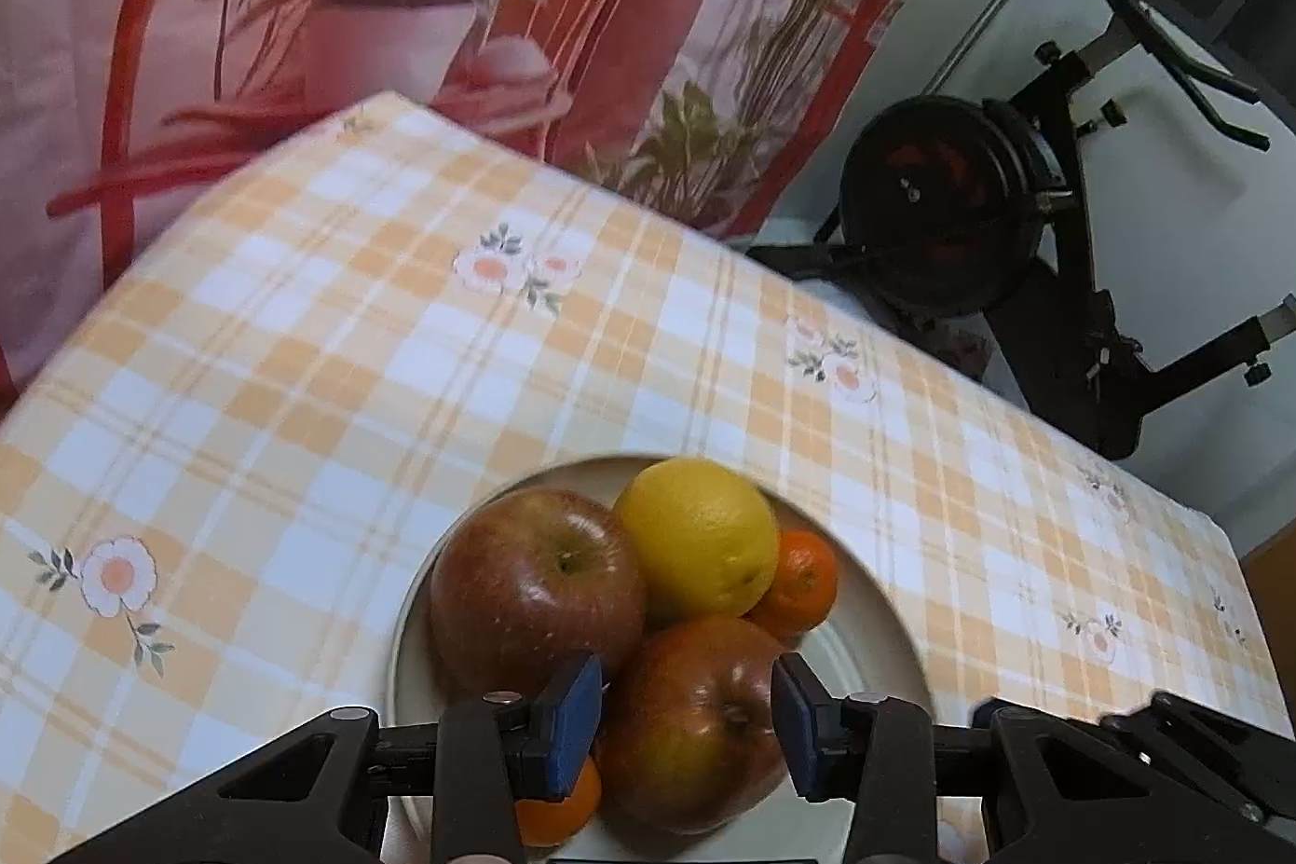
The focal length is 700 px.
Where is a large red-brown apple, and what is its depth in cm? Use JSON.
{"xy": [535, 580], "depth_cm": 17.9}
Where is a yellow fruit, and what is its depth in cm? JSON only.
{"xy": [700, 525], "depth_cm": 21.5}
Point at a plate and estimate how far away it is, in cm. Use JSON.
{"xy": [861, 647], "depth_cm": 27.4}
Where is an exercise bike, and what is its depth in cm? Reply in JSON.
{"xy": [954, 188], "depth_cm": 120.1}
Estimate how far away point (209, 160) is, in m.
0.35
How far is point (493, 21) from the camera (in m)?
0.43
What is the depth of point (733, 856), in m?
0.21
